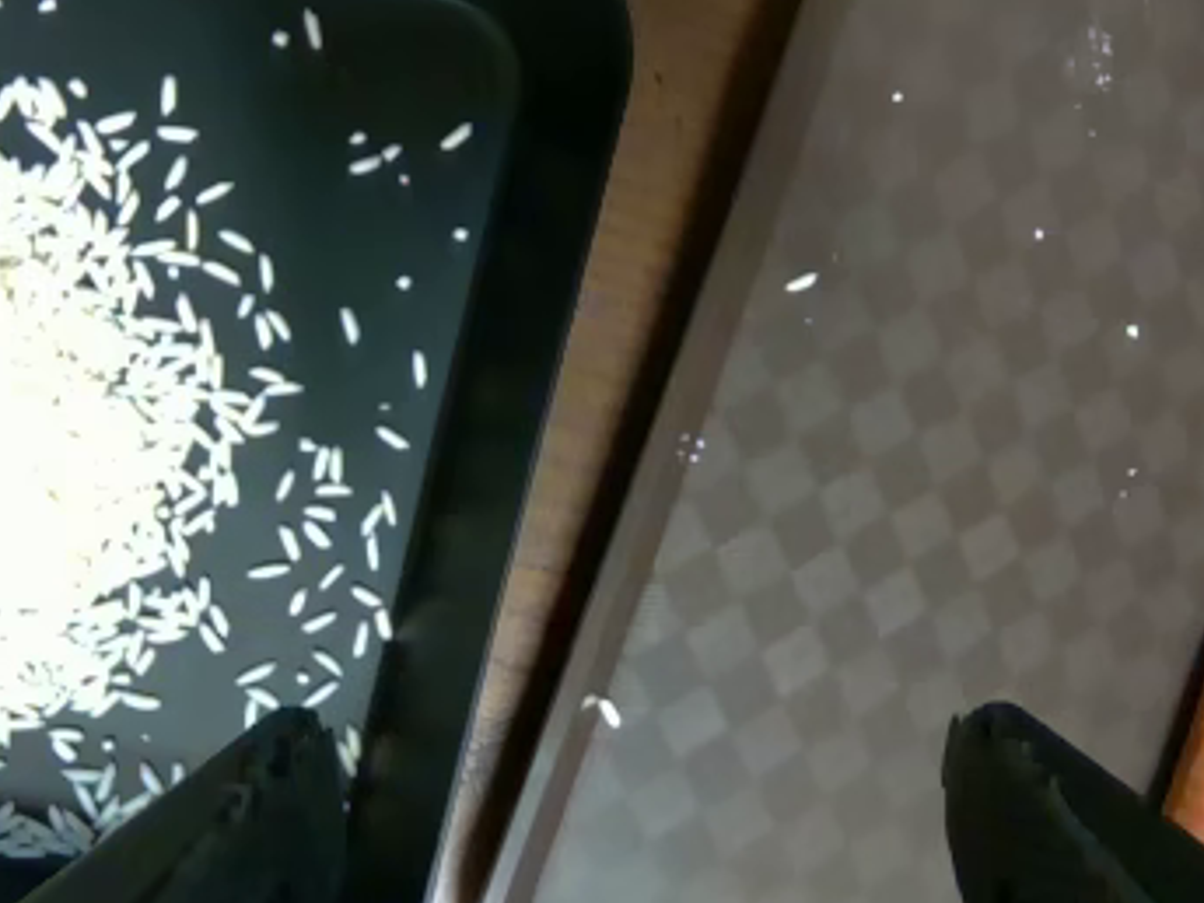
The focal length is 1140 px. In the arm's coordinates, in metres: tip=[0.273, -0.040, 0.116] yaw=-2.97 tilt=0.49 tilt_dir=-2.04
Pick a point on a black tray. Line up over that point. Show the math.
Black tray: pixel (523, 82)
Spot straight below the gripper: (427, 500)
Gap right in the image ≈ 0.017 m
Gap up in the image ≈ 0.077 m
Image right, in the arm's axes = (cos(yaw), sin(yaw)) = (cos(-2.97), sin(-2.97)) = (-0.985, -0.171)
Image up, in the arm's axes = (-sin(yaw), cos(yaw)) = (0.171, -0.985)
Move = gap right × image right + gap up × image up = 0.017 × (-0.985, -0.171) + 0.077 × (0.171, -0.985) = (-0.004, -0.079) m
New position = tip + move = (0.273, -0.040) + (-0.004, -0.079) = (0.269, -0.119) m
Distance to move = √((-0.004)² + (-0.079)²) = 0.079 m
Lined up before the move (within 0.02 m)? 0.079 ≥ 0.02, so no
